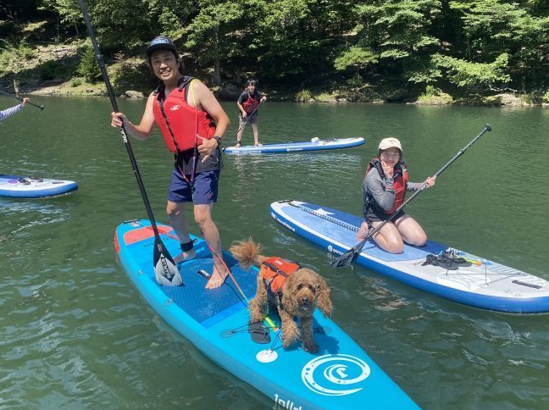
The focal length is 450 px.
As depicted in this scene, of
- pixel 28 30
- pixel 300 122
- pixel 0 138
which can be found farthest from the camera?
pixel 28 30

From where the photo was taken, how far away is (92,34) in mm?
5408

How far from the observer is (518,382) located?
4349mm

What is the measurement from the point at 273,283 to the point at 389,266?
2571 millimetres

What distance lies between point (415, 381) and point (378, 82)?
3303 centimetres

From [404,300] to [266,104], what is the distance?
2625cm

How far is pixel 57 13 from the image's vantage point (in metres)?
49.8

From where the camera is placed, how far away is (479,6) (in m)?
30.4

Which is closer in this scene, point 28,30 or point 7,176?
point 7,176

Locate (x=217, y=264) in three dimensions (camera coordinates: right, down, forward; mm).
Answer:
(-700, 729, 5510)

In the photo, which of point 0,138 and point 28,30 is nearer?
point 0,138

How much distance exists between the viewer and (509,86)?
3148cm

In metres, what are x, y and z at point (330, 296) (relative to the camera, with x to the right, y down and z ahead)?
(0.73, 1.19, 5.88)

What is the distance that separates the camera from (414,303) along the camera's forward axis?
5.71 metres

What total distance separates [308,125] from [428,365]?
1729cm

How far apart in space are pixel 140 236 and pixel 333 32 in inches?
1489

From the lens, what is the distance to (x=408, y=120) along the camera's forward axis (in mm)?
22336

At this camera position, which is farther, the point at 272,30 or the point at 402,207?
the point at 272,30

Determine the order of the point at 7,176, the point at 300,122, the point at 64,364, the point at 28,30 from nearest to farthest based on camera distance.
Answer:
the point at 64,364
the point at 7,176
the point at 300,122
the point at 28,30

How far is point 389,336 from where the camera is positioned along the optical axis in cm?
503

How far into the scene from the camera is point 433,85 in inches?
1299

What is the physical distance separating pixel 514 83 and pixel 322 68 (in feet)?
47.0

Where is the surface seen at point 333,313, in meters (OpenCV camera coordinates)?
(0.71, 1.31, 5.47)
